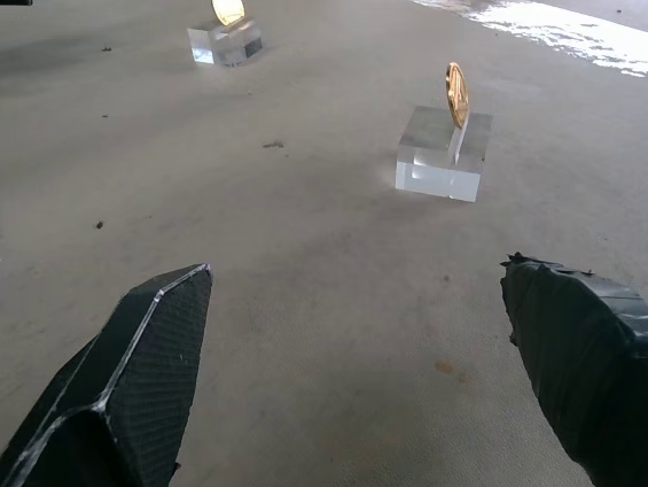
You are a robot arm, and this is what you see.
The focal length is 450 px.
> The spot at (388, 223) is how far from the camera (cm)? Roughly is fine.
17 centimetres
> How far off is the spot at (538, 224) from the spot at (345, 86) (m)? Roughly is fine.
0.13 metres
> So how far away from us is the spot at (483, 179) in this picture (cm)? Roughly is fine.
18 centimetres
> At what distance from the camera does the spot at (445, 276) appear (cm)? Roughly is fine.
15 centimetres
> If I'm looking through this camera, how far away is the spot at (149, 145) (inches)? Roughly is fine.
8 inches
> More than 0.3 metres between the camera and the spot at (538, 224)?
no
